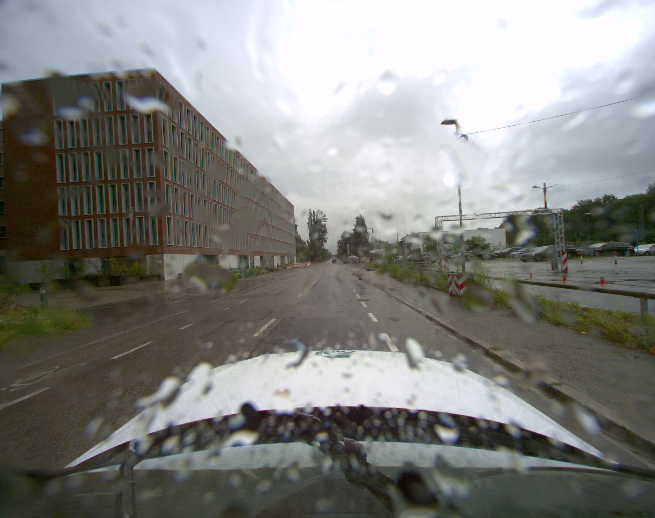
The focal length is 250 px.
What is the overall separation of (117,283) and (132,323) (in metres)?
17.4

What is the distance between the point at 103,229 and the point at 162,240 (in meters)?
6.95

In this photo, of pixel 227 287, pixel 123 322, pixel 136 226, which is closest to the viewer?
pixel 123 322

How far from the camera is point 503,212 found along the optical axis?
13410 millimetres

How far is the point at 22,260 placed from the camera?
25282 mm

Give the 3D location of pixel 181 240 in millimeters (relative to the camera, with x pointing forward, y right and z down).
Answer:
(27185, -16702, -1902)

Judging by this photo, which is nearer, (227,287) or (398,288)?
(398,288)

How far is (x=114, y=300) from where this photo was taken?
12.9m

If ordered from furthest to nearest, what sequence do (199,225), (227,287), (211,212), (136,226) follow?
(211,212)
(199,225)
(136,226)
(227,287)

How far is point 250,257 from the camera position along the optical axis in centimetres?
4629

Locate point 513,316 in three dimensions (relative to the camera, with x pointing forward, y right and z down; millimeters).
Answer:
(5786, 4289, 1366)

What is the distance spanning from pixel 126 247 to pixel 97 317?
69.3ft

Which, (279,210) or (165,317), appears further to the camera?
(279,210)

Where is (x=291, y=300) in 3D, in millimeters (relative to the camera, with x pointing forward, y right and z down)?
(10084, -1682, 1737)

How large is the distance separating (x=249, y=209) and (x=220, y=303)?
39.8 meters

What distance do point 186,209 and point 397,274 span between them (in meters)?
25.0

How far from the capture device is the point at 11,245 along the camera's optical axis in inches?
1224

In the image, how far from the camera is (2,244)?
99.2 ft

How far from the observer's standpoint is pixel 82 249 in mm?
24928

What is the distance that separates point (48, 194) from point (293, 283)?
91.3 feet

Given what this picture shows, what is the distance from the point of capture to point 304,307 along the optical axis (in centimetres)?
828

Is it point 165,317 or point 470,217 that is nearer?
point 165,317

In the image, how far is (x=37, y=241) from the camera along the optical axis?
2521 cm
